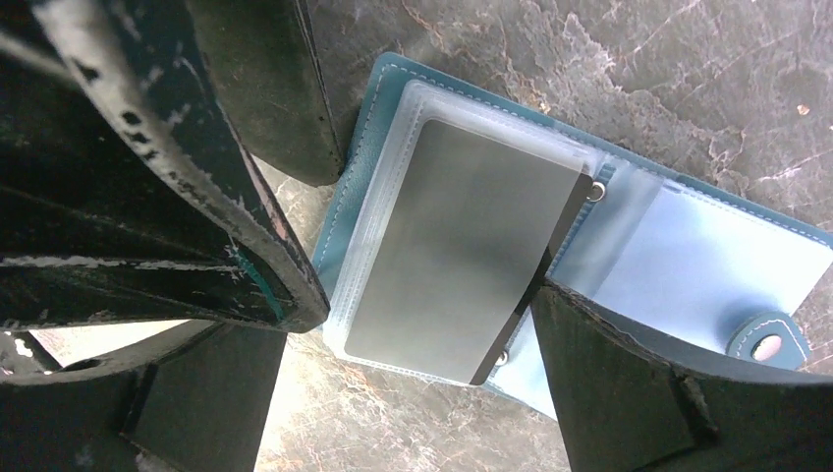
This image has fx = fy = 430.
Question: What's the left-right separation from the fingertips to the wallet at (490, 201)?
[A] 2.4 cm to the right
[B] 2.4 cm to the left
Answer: A

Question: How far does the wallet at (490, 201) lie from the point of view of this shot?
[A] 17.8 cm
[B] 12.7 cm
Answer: B

